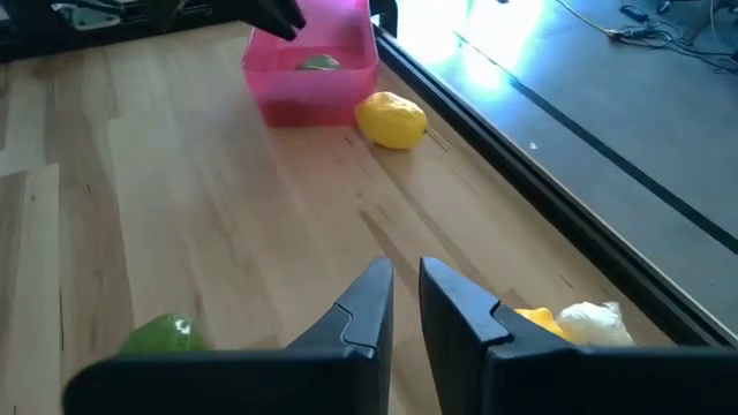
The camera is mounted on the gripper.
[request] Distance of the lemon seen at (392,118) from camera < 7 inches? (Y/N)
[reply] N
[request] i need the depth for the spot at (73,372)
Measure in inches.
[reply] 9.0
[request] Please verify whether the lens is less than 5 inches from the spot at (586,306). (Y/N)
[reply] N
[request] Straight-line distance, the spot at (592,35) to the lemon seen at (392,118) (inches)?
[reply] 108.9
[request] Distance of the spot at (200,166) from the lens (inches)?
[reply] 13.6
